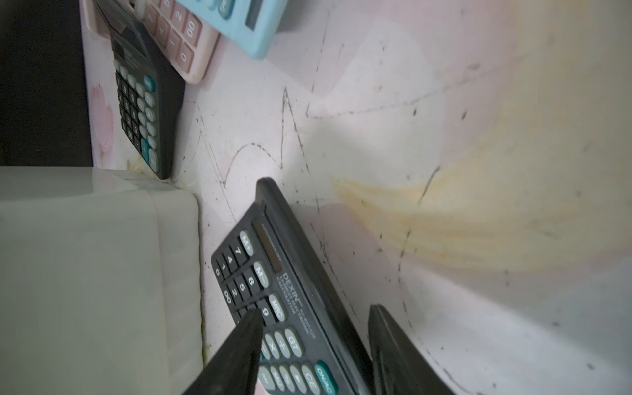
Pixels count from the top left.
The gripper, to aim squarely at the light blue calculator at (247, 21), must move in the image up.
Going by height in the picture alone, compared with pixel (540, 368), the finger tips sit higher.
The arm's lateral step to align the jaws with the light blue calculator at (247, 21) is 3.8 centimetres left.
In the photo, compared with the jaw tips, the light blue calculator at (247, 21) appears higher.
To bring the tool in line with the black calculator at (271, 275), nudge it left.
